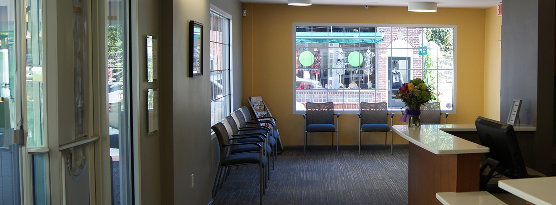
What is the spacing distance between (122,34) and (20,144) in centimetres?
123

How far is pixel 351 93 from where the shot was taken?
802cm

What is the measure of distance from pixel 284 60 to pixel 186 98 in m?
4.10

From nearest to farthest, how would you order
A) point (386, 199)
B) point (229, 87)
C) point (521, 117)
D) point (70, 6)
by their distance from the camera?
point (70, 6)
point (521, 117)
point (386, 199)
point (229, 87)

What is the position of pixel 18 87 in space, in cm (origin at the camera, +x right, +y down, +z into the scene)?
(-112, -7, 189)

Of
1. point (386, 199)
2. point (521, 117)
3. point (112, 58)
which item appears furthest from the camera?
point (386, 199)

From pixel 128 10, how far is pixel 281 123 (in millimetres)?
5125

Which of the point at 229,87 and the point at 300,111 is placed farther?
the point at 300,111

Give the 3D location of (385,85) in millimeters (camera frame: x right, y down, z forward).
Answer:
(1996, -312, 8036)

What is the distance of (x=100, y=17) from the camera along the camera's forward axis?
2586mm

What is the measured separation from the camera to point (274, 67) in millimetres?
7808

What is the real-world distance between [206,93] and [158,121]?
3.73ft

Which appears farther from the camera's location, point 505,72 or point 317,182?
point 317,182

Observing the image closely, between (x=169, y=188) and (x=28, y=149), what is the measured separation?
1.66 m

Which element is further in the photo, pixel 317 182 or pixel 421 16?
pixel 421 16

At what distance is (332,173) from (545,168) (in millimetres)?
2923

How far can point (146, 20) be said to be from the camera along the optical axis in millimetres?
3232

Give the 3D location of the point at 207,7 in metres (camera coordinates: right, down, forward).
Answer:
(-0.76, -1.02, 4.68)

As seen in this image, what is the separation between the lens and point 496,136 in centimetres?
277

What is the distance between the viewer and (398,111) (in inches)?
312

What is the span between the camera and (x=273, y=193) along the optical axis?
5178 mm

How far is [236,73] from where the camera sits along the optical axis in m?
6.92

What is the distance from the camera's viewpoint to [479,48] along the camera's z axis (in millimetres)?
7962
